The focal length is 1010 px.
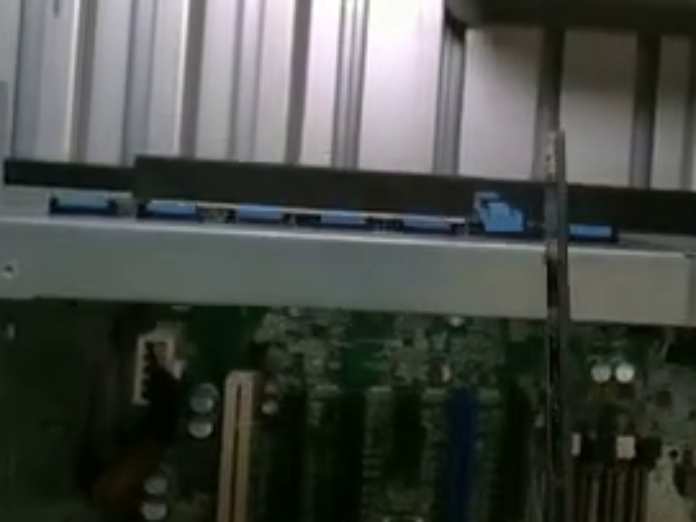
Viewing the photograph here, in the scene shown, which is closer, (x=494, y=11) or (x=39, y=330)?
(x=39, y=330)

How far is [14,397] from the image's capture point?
0.260m

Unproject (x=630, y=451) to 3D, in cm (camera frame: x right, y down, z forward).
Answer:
(10.3, 6.9, 36.5)

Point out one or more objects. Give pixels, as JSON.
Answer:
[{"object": "ram", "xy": [556, 291]}]

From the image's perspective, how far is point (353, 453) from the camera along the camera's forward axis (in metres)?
0.384

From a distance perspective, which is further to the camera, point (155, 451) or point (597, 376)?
point (597, 376)

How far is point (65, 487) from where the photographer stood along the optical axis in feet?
1.040

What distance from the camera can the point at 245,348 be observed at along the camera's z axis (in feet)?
1.250

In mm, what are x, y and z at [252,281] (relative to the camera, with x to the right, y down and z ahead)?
(-20, 4, 227)

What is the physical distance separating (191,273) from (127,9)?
19.6 cm

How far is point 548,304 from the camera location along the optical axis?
0.695ft

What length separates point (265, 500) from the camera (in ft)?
1.258

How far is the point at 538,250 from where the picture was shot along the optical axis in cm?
22.6

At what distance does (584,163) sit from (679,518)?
0.143 meters

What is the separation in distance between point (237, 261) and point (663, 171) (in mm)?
228

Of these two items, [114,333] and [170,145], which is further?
[170,145]

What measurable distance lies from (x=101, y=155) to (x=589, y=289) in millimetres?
225

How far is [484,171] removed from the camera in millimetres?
393
